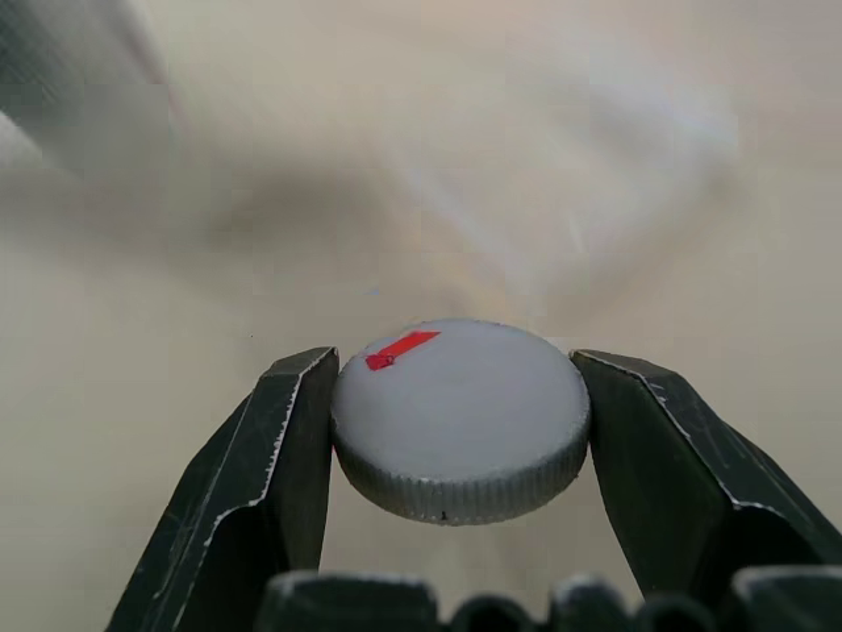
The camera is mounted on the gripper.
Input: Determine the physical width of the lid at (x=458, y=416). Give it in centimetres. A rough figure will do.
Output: 4 cm
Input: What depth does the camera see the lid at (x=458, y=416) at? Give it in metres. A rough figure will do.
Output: 0.09 m
